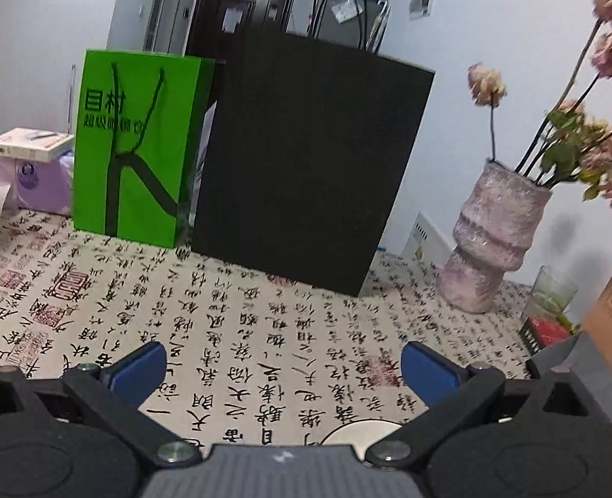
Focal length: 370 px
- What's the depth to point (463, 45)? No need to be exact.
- 1413mm
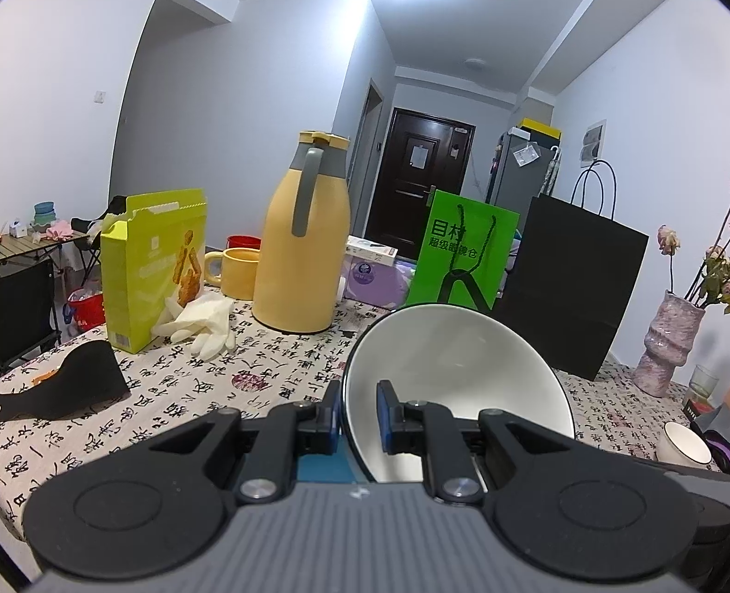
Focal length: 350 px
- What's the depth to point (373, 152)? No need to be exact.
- 4566mm
